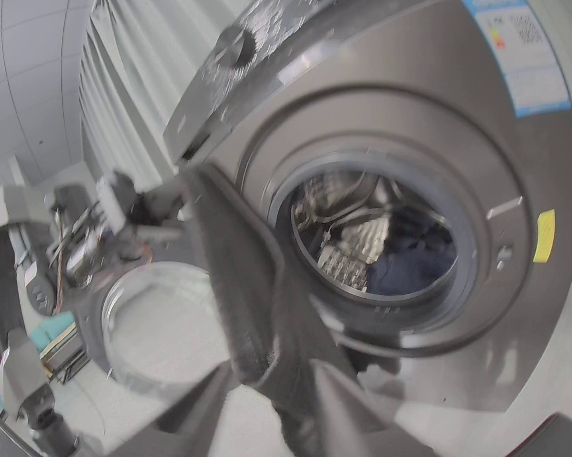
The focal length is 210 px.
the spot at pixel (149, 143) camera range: 111.2 centimetres
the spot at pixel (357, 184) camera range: 52.8 centimetres
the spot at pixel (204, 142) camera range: 33.0 centimetres
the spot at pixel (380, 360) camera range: 36.5 centimetres
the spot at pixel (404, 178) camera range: 20.0 centimetres
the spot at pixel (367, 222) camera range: 58.4 centimetres
